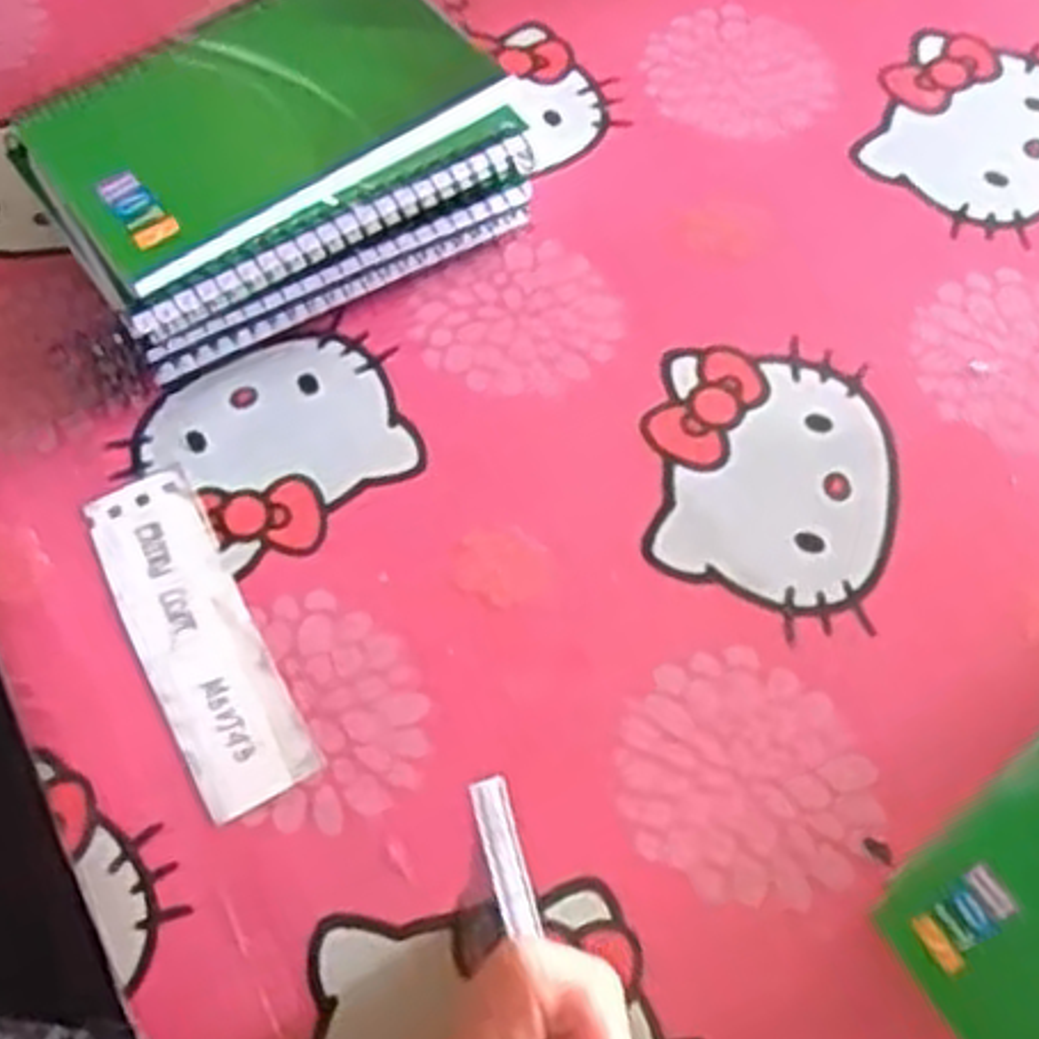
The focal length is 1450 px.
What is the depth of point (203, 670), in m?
0.40
